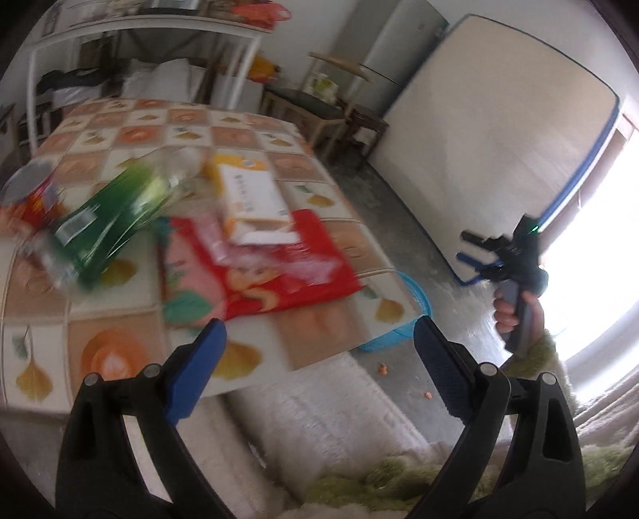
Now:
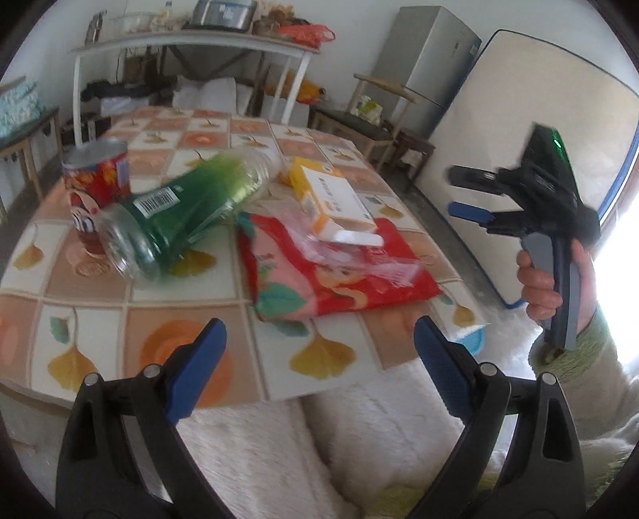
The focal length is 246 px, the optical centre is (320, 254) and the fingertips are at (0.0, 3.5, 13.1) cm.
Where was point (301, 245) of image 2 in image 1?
[212, 250]
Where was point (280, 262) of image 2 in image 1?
[192, 268]
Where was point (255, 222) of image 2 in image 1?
[173, 226]
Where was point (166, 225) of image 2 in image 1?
[85, 245]
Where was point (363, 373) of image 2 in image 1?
[272, 374]
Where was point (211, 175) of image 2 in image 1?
[128, 187]
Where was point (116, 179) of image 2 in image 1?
[42, 207]
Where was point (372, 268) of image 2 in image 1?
[286, 267]
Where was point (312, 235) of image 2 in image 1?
[223, 238]
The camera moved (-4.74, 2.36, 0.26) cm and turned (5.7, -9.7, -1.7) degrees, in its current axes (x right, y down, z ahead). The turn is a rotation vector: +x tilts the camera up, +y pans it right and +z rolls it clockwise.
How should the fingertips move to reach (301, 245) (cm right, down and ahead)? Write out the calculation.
Match in image 1: (212, 250)
Lens distortion: too large to triangulate
Depth by eye ≈ 22.9 cm
Right of the camera = (x - centre x) · depth / focal length = (301 - 320) · 22.9 / 246 = -1.8 cm
Down from the camera = (y - centre y) · depth / focal length = (245 - 254) · 22.9 / 246 = -0.8 cm
Offset = (right, down, depth) - fingertips = (-1.8, -0.8, 22.9) - (0.0, 3.5, 13.1) = (-1.8, -4.3, 9.8) cm
Between the fingers? no
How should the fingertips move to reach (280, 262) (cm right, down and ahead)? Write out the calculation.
Match in image 1: (192, 268)
Lens distortion: too large to triangulate
Depth by eye ≈ 21.8 cm
Right of the camera = (x - centre x) · depth / focal length = (280 - 320) · 21.8 / 246 = -3.5 cm
Down from the camera = (y - centre y) · depth / focal length = (262 - 254) · 21.8 / 246 = 0.7 cm
Offset = (right, down, depth) - fingertips = (-3.5, 0.7, 21.8) - (0.0, 3.5, 13.1) = (-3.5, -2.8, 8.7) cm
Between the fingers? no
